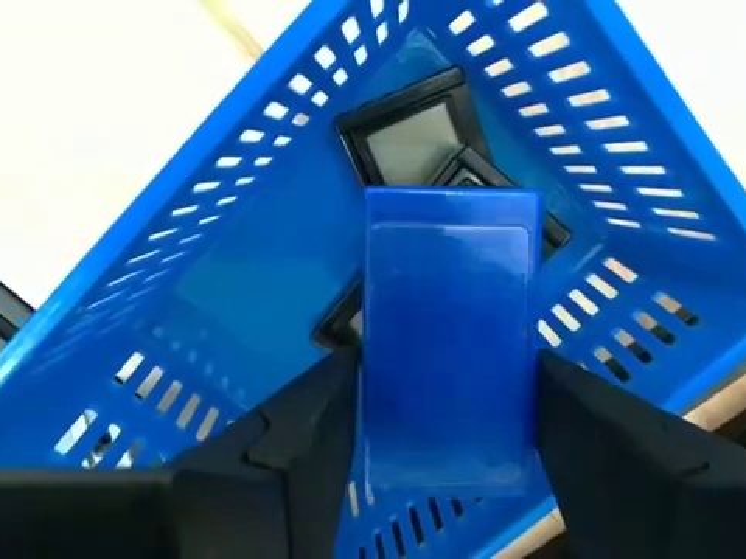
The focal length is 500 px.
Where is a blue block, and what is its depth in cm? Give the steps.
Position in the image: (453, 239)
Edges: (447, 491), (454, 189)
Apparent size = sqrt((454 - 447)**2 + (491 - 189)**2) = 302 px
Physical size ~ 5.8 cm
Depth = focal length * physical size / apparent size = 500 * 5.8 / 302 = 9.6 cm
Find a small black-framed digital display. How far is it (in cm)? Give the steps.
Position in the image: (407, 129)
Edges: (352, 161), (474, 110)
Apparent size = sqrt((474 - 352)**2 + (161 - 110)**2) = 132 px
Physical size ~ 3.7 cm
Depth = focal length * physical size / apparent size = 500 * 3.7 / 132 = 14.0 cm
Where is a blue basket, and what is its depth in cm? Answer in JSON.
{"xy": [163, 340], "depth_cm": 15.5}
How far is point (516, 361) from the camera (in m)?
0.095
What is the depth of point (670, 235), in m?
0.124
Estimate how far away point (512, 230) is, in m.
0.093
